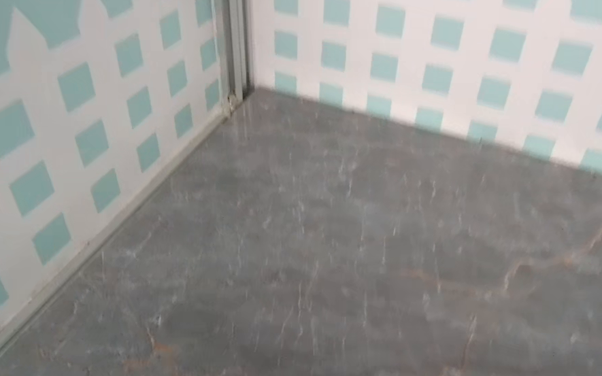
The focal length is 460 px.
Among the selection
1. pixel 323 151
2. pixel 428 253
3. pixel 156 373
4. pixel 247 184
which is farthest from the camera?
pixel 323 151

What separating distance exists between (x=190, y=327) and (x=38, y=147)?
0.176 metres

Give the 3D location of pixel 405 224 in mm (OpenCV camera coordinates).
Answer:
(89, 28, 381)

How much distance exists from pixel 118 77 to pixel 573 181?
0.433 metres

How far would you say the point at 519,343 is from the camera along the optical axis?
302 millimetres

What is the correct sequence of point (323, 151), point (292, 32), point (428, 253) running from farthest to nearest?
point (292, 32), point (323, 151), point (428, 253)

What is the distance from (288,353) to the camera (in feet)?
0.982

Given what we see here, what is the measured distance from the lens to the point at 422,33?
0.462 meters

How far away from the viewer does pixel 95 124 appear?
1.327 ft

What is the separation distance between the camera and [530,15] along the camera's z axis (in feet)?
1.348

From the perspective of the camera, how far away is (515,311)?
0.319 m

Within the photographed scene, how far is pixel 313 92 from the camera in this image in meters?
0.556

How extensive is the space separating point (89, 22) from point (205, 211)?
0.170 meters

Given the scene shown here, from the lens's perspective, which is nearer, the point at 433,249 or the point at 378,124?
the point at 433,249

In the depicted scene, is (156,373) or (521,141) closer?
(156,373)

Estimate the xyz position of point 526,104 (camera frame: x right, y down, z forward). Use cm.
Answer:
(23.5, -8.2, 45.5)

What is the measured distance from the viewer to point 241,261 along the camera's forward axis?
35.4 cm

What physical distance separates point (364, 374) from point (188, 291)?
133mm

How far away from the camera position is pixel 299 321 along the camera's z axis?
0.315m

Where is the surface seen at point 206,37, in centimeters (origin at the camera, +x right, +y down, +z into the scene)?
(-10.6, -16.4, 52.1)

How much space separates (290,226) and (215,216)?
64 mm

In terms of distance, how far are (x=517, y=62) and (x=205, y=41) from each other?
0.340m

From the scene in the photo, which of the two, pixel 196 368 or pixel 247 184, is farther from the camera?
pixel 247 184
